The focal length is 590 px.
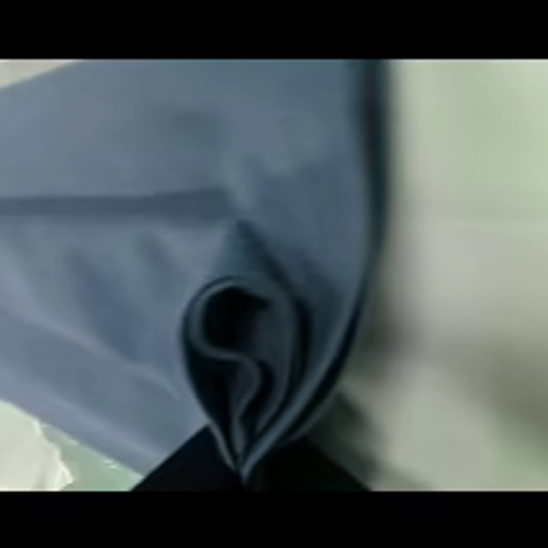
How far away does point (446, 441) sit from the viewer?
164mm

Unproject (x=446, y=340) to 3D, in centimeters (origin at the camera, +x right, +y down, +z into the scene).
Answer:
(4.3, 1.7, 15.1)

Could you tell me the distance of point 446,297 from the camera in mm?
145

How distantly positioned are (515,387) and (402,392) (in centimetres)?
3.2

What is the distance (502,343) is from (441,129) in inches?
2.03

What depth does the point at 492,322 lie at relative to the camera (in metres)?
0.140

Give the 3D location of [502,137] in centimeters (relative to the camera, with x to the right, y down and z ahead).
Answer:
(4.5, -2.7, 12.1)

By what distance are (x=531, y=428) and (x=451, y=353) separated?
2.5cm

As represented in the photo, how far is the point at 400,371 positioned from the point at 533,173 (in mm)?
66

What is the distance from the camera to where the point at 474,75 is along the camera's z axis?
0.396ft

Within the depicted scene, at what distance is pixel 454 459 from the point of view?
0.540 ft

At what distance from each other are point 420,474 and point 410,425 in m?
0.017

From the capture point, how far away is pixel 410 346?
0.520 ft

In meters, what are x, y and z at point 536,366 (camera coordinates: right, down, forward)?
(0.060, 0.021, 0.138)

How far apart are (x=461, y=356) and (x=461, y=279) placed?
2.2 cm

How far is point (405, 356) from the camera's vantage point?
6.33 inches

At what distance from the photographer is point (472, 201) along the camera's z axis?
131 mm

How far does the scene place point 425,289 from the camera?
14.8cm
